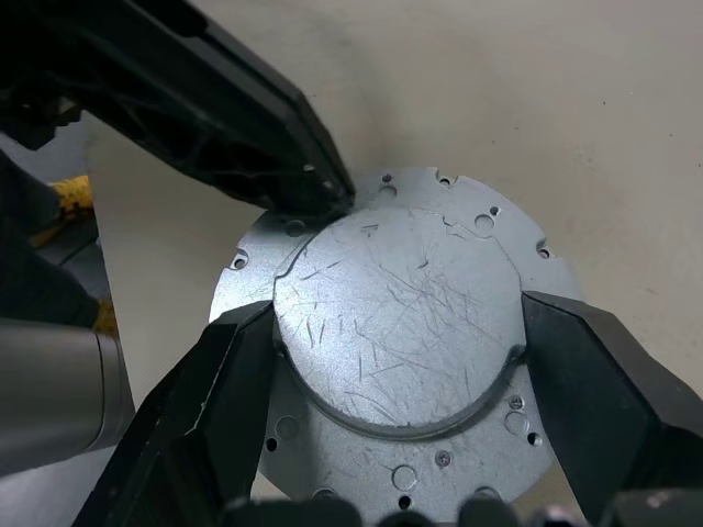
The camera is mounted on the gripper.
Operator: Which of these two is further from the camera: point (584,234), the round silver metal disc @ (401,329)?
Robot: point (584,234)
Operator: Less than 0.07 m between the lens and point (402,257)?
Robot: nope
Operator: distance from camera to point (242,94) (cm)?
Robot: 8.1 cm
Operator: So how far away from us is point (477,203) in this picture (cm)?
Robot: 11.2 cm
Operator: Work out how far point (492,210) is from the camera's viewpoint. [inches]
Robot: 4.4 in
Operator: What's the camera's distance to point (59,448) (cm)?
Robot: 26.9 cm
